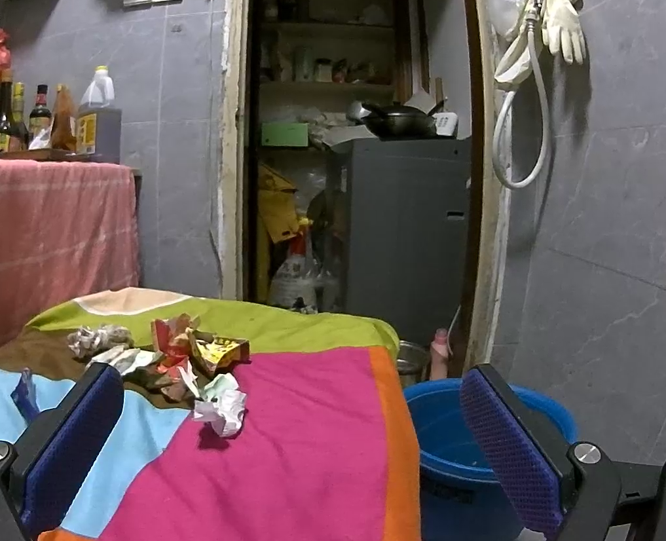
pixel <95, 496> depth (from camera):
0.2 m
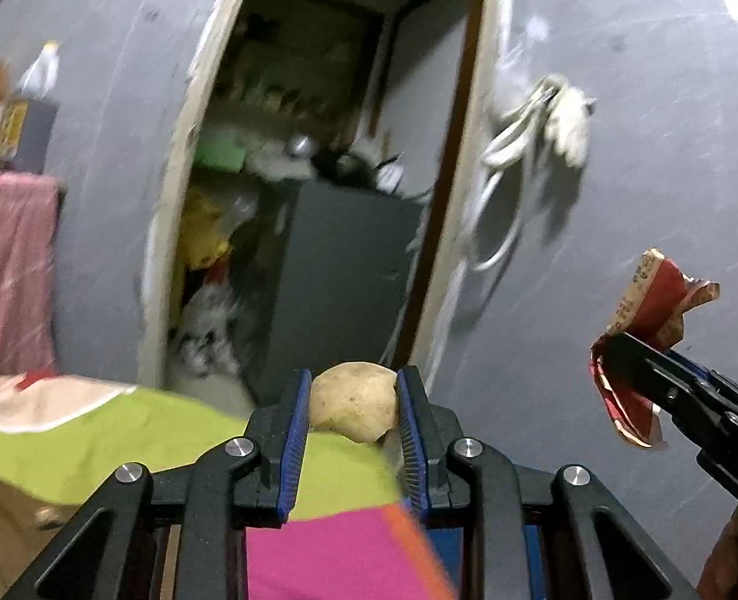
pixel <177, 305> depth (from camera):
1.5 m
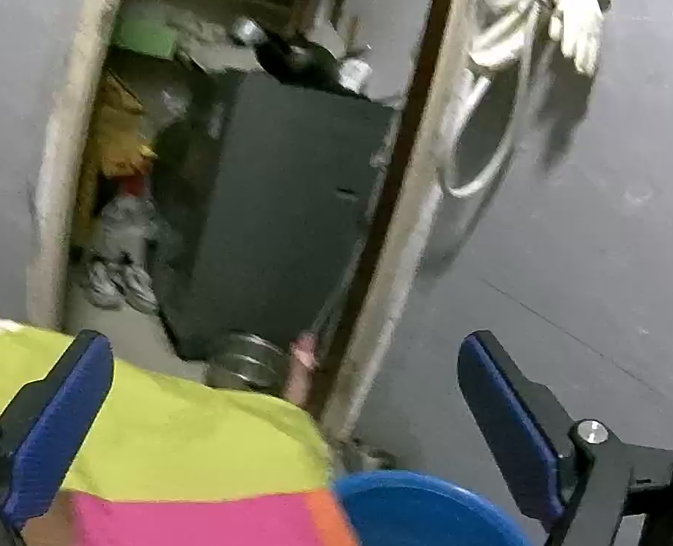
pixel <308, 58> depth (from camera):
1.3 m
